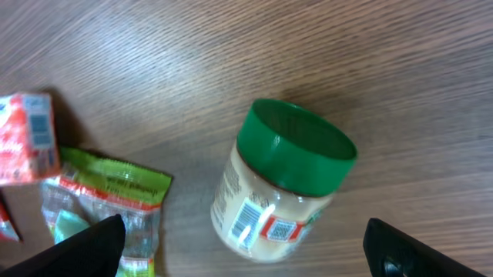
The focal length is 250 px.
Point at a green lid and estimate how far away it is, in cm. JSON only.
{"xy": [295, 149], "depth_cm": 11.5}
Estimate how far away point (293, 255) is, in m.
0.229
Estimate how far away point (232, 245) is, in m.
0.150
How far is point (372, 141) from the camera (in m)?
0.171
